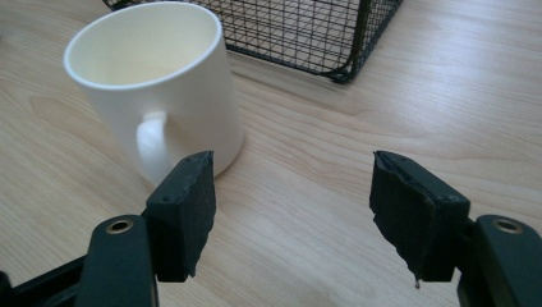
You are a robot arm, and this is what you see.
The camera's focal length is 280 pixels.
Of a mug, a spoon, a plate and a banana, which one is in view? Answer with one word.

Mug

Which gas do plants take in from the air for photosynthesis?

Plants take in carbon dioxide for photosynthesis.

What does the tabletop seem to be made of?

Light wood or wood laminate

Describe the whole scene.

A pale, empty cup with a handle stands on a light surface with a wood grain. Behind it is part of a black mesh container, cut off by the top of the photo. Two dark gripper fingers reach in from the lower corners, with an open gap between them.

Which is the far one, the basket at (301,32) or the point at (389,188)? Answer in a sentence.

The basket at (301,32) is the farther one.

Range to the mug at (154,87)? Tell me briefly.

About 124 millimeters from the camera.

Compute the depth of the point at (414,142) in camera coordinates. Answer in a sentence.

It's about 207 millimeters away.

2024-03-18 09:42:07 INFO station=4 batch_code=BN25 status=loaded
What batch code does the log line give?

The batch code in the log line is BN25.

